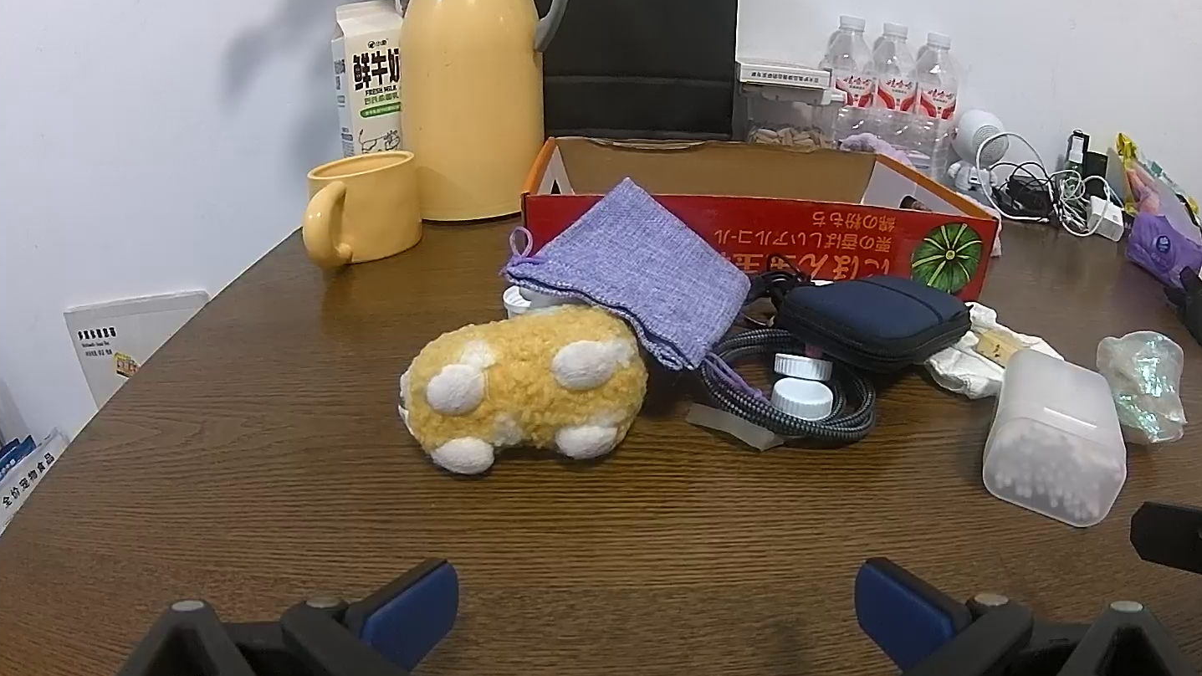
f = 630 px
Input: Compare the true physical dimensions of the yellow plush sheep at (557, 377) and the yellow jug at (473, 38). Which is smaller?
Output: the yellow plush sheep
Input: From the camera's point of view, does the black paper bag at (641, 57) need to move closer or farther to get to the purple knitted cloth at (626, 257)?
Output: closer
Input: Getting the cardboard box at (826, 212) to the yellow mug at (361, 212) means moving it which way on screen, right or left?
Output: left
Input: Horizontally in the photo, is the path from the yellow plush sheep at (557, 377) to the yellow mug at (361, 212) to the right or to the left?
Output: left
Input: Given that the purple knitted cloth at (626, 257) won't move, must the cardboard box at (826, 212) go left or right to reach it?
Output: left
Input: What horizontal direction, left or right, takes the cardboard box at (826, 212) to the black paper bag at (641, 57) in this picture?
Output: left
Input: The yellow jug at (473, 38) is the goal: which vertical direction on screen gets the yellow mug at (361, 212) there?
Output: up
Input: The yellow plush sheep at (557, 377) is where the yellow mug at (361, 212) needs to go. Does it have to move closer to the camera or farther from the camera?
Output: closer
